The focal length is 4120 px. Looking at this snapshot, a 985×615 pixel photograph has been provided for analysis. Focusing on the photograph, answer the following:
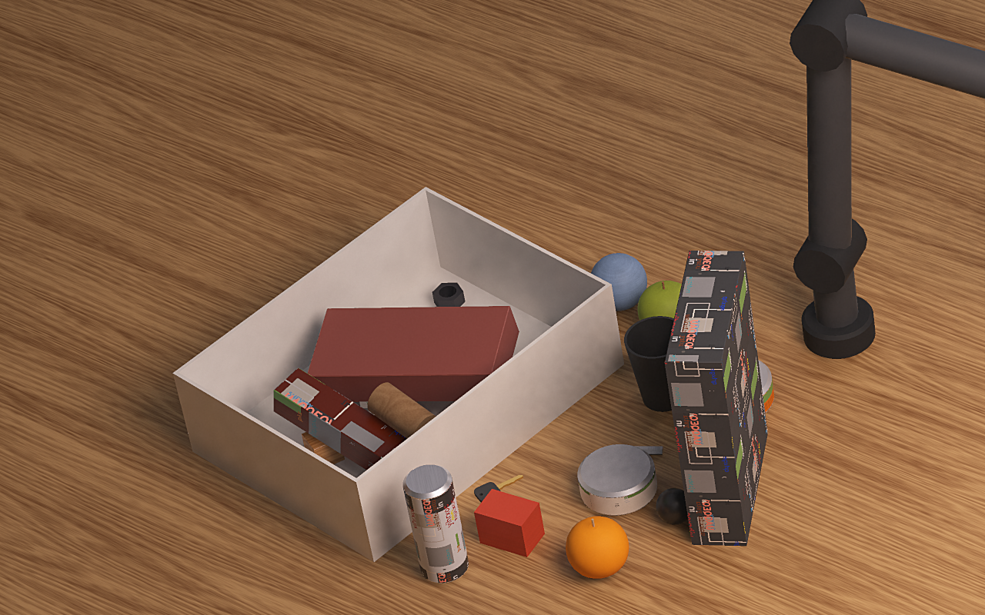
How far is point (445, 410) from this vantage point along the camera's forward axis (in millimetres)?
4482

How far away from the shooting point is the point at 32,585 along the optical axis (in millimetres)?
4539

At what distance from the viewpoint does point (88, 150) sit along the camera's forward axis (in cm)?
513.0

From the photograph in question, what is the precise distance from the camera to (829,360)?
15.214 feet

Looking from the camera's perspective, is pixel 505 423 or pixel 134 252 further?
pixel 134 252

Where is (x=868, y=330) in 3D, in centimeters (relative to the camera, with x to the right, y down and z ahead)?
(42.2, 2.6, 462.7)

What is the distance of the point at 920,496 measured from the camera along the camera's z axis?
14.596 ft

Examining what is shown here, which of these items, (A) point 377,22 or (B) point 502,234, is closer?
(B) point 502,234

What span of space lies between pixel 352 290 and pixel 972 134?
2.535ft

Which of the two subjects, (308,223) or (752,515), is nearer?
(752,515)

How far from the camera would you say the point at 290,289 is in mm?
4677

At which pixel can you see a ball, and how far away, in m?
(672, 506), 4.443 m

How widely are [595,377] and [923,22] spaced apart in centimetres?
74.3

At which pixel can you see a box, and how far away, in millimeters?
(716,397), 4292 millimeters

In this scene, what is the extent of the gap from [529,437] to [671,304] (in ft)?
0.745

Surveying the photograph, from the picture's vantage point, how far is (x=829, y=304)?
4.604 m

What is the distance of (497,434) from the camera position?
4562 millimetres

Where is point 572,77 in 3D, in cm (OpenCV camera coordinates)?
(9.9, -28.6, 510.5)

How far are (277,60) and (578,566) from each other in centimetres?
107.6
